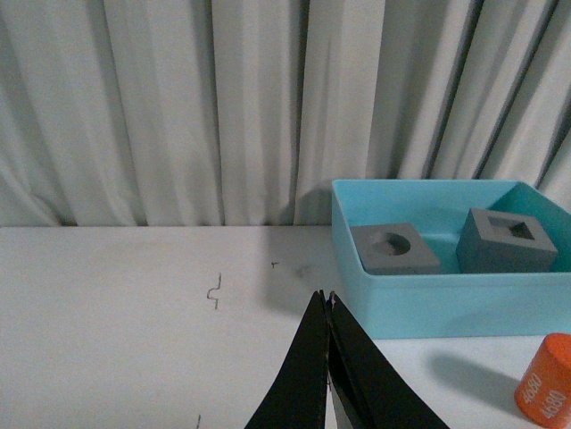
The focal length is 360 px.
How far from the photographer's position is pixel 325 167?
56.0 cm

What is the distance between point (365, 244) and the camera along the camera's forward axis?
1.469ft

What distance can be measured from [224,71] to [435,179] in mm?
372

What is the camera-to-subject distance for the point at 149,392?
36.2cm

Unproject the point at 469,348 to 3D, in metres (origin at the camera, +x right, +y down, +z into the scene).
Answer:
(0.215, 0.150, 0.412)

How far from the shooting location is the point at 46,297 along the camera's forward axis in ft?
1.571

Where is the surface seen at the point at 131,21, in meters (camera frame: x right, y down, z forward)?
(-0.189, -0.243, 0.435)

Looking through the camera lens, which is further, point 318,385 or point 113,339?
point 113,339

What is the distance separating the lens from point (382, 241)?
47.1cm

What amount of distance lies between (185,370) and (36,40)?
44.1cm

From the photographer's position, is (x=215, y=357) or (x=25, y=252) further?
(x=25, y=252)

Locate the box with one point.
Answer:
[445,303]

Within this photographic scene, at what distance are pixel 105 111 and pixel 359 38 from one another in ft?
1.203

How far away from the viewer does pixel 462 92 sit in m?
0.506

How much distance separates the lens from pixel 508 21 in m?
0.447

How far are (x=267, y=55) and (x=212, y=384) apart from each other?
1.321ft

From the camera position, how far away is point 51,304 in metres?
0.468

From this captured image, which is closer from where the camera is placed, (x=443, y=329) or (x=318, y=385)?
(x=318, y=385)
